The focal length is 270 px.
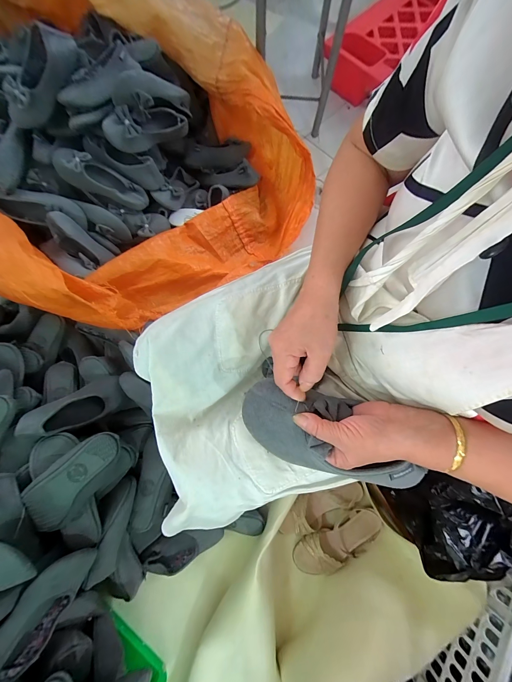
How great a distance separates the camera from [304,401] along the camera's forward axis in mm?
332

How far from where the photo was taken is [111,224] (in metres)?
0.793

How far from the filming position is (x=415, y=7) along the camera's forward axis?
94.7 cm

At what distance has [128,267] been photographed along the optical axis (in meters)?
0.737

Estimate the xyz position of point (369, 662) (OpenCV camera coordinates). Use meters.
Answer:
(0.217, 0.617, 0.515)

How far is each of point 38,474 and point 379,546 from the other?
83.1cm

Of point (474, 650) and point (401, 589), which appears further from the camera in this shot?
point (401, 589)

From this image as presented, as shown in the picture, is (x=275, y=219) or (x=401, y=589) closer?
(x=401, y=589)

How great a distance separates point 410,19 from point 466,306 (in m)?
1.392

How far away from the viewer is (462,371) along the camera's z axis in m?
0.204

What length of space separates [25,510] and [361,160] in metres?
0.793

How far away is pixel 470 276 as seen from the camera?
0.195 meters

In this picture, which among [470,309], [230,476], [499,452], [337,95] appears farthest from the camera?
[337,95]

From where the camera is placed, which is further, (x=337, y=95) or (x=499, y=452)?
(x=337, y=95)

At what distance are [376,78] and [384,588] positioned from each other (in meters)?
1.613

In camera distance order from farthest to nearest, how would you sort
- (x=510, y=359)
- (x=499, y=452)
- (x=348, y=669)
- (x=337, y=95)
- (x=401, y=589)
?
(x=337, y=95)
(x=401, y=589)
(x=348, y=669)
(x=499, y=452)
(x=510, y=359)

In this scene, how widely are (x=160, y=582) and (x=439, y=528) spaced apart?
0.661 meters

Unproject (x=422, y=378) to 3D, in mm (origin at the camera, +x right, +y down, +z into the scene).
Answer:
(149, 34, 240)

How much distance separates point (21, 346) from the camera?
734mm

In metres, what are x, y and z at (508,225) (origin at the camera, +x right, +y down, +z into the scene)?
(0.146, -0.067, 0.156)

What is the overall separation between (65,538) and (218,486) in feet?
1.462

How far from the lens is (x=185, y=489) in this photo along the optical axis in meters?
0.355

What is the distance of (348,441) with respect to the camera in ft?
0.917
